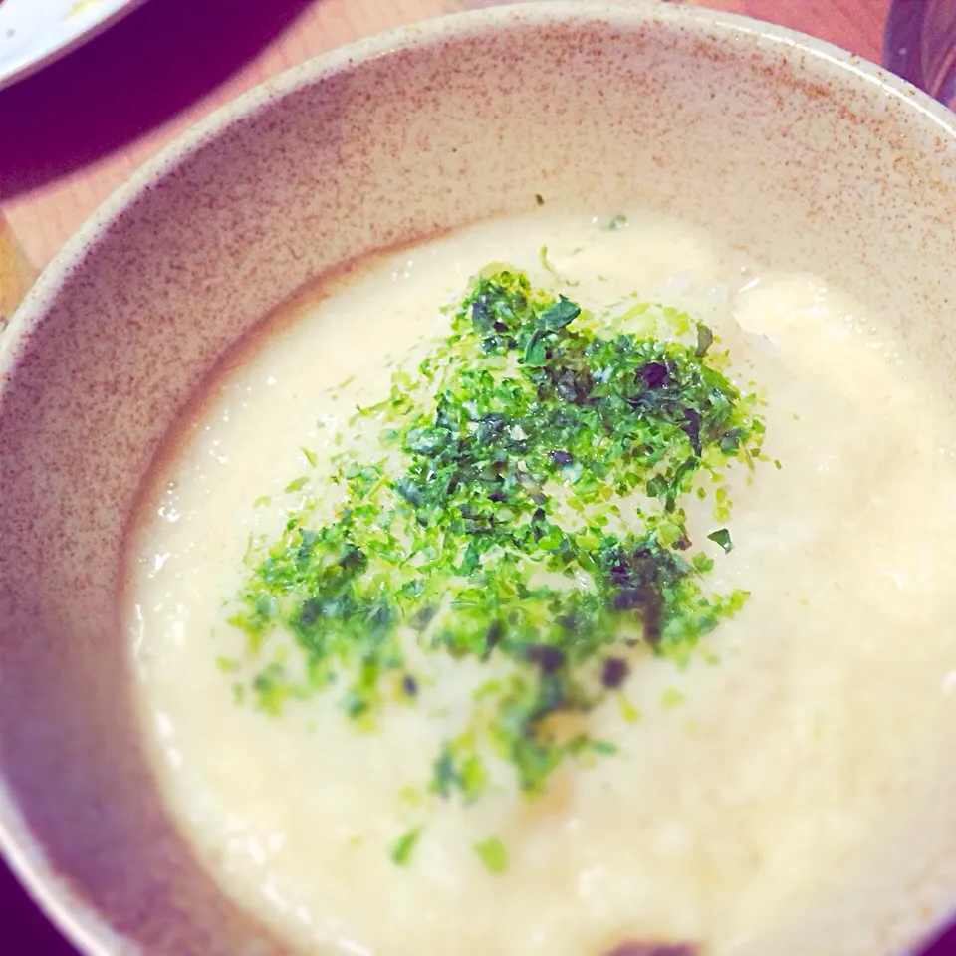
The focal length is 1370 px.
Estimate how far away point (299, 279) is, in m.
0.19
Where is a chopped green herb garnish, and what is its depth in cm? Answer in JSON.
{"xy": [514, 531], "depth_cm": 16.2}
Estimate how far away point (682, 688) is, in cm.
15.2
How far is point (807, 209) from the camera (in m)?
0.18
